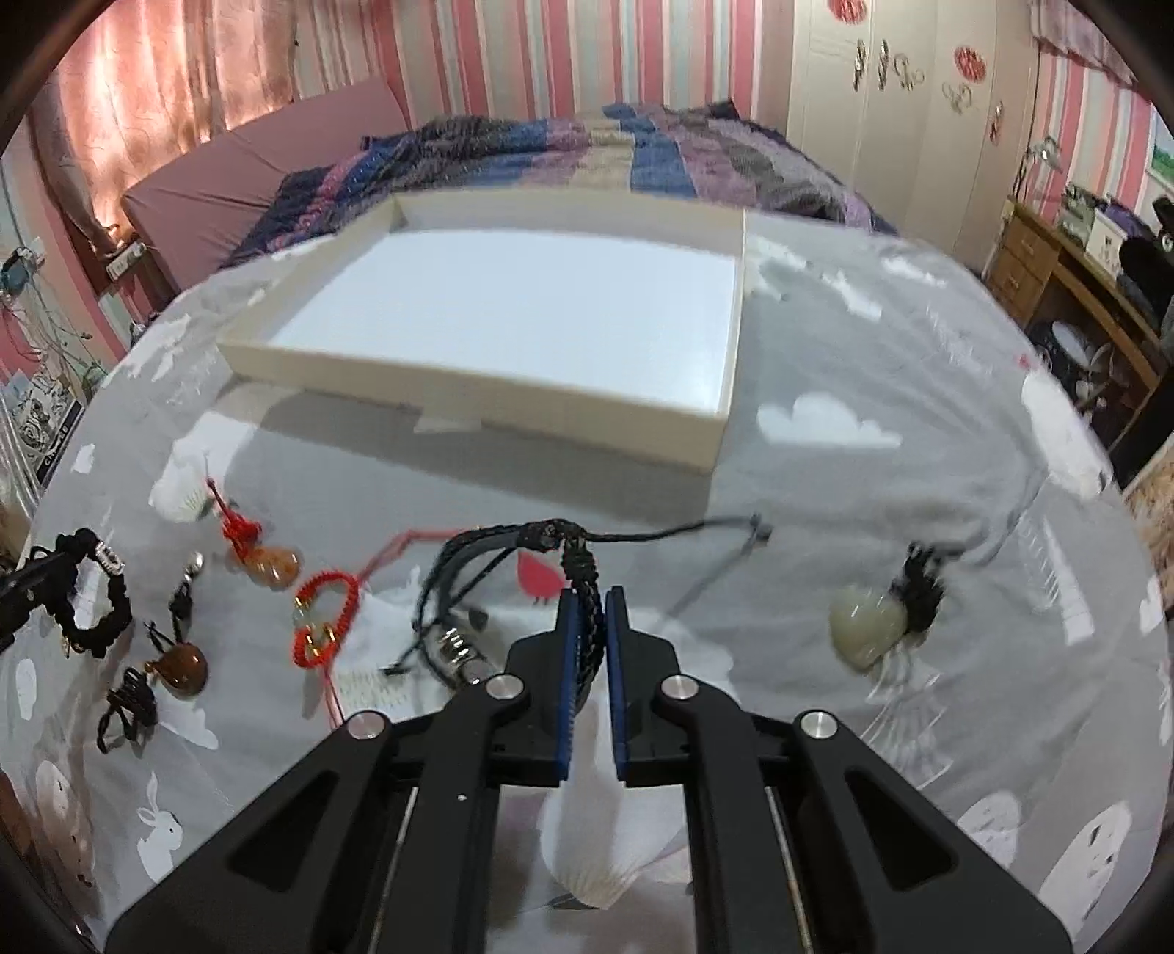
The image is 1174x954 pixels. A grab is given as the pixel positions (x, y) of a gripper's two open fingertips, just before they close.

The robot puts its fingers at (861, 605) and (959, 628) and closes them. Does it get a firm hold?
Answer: No

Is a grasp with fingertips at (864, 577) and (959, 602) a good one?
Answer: Yes

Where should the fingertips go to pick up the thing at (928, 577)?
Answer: [[875, 580], [950, 597]]

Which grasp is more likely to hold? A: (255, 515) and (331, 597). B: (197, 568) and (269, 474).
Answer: B

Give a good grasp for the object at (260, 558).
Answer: [[222, 573], [266, 495]]

